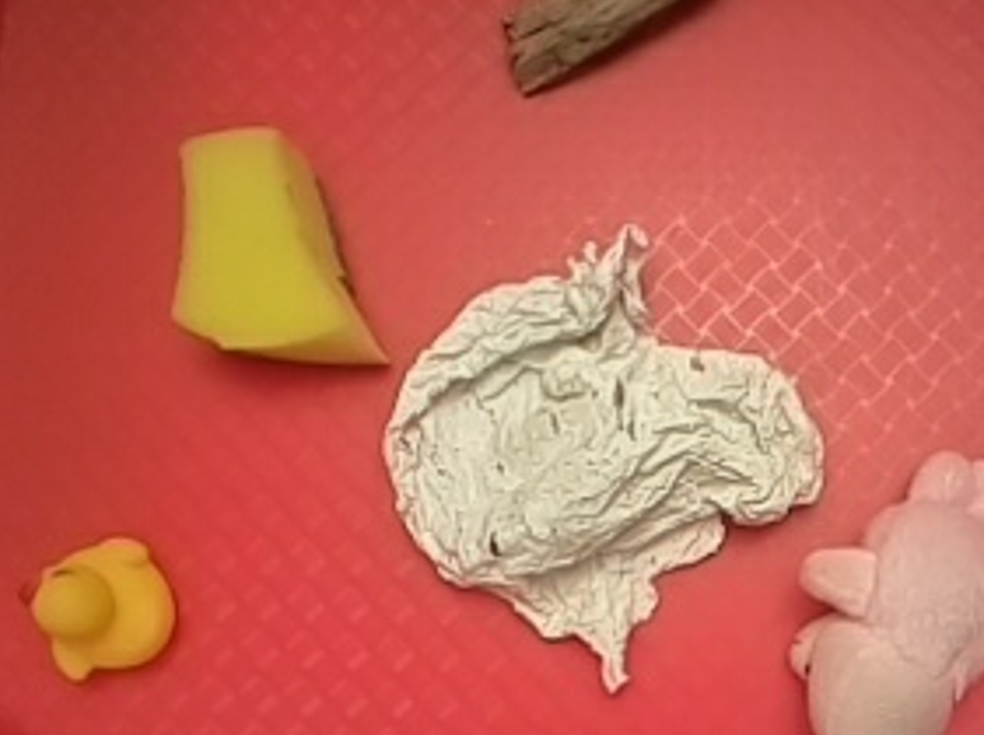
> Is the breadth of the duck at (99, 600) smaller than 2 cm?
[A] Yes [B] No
B
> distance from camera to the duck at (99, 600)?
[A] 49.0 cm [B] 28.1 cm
B
